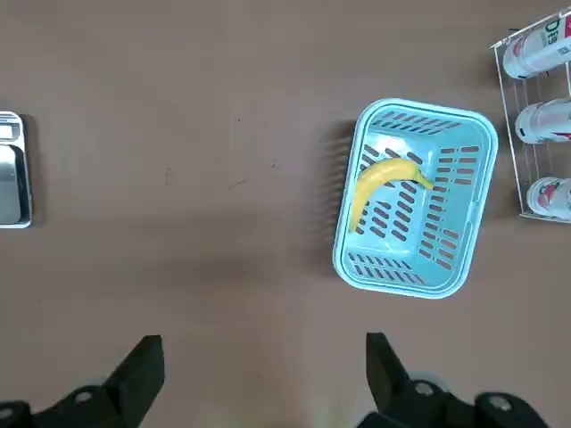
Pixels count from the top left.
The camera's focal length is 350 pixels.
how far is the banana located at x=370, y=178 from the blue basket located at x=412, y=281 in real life Just about 185 millimetres.
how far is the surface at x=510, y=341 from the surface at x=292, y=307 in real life Just about 439 millimetres.
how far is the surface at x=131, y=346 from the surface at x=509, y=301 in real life Just about 745 millimetres.
